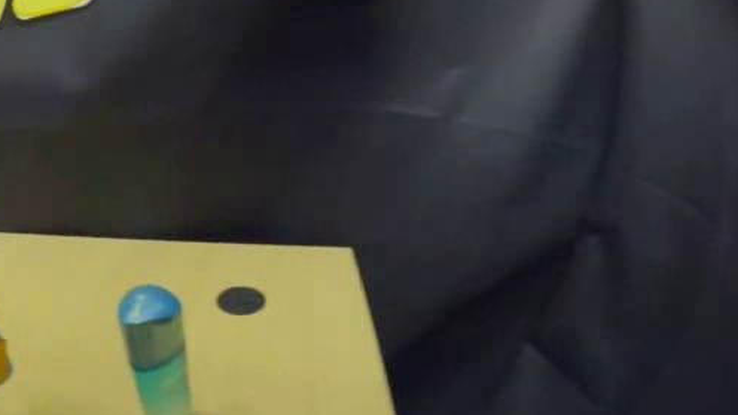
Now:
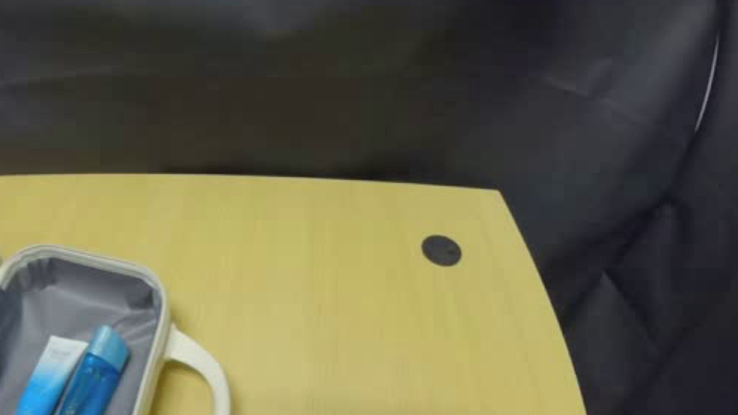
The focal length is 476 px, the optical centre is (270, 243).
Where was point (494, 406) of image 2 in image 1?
out of view
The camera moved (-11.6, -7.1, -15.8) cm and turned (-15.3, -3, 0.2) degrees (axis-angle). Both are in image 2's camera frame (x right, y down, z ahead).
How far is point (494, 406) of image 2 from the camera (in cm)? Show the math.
Match in image 1: out of view, so can't triangulate
Estimated depth ≈ 43.8 cm
